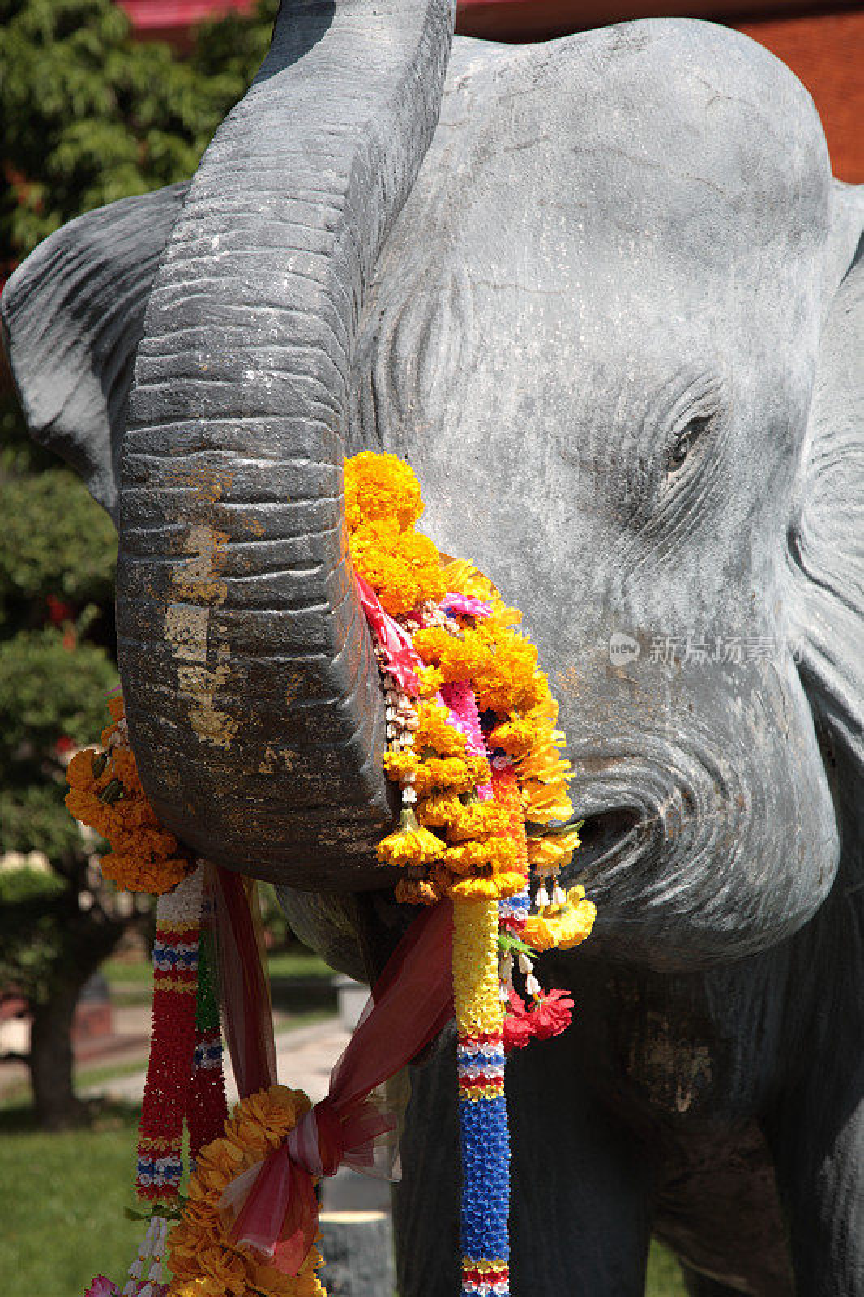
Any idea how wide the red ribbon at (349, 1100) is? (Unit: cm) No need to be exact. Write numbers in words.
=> Six centimetres.
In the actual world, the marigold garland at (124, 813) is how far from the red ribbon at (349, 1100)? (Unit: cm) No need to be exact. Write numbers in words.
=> Twenty-nine centimetres.
